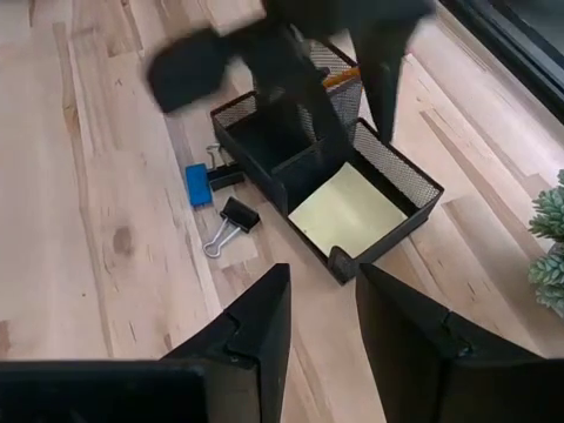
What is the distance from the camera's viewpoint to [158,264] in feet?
1.08

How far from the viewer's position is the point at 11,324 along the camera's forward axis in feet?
1.00

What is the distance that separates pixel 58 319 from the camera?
0.31 m

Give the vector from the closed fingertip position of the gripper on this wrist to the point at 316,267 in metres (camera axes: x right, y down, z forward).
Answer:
(0.017, 0.029, 0.218)

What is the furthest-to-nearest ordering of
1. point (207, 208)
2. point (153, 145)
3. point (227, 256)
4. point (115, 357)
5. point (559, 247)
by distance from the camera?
point (153, 145) > point (207, 208) > point (227, 256) > point (115, 357) > point (559, 247)

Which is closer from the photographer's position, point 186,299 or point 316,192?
point 186,299

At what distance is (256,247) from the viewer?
1.106ft

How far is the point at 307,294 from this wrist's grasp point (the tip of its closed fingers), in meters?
0.21

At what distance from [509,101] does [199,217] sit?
0.36 m

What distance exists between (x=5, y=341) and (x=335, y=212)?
11.39 inches

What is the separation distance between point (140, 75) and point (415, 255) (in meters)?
0.37

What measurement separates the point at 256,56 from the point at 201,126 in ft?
0.75

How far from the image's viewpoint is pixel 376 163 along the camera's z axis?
1.181ft

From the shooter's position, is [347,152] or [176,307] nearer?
[176,307]

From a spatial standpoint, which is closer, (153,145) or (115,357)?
(115,357)

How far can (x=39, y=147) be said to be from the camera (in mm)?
398

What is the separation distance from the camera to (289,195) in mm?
350

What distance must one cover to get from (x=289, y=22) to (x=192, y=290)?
0.720ft

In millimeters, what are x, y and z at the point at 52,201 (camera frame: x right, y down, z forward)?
(-218, -10, 365)

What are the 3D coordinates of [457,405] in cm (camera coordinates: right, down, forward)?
(2.5, 2.8, 5.3)

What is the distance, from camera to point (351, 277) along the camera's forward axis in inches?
12.31

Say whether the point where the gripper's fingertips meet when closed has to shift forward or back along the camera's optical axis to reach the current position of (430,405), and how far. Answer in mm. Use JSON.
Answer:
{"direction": "back", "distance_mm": 47}

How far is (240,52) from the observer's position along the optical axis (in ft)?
0.63

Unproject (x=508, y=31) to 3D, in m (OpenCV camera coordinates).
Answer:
(0.284, -0.226, 0.468)

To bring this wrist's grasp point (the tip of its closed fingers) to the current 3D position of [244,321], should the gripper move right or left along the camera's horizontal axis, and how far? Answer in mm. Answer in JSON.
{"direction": "left", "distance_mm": 20}

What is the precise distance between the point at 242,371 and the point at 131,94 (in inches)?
17.70

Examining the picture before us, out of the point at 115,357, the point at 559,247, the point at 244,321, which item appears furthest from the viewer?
the point at 115,357
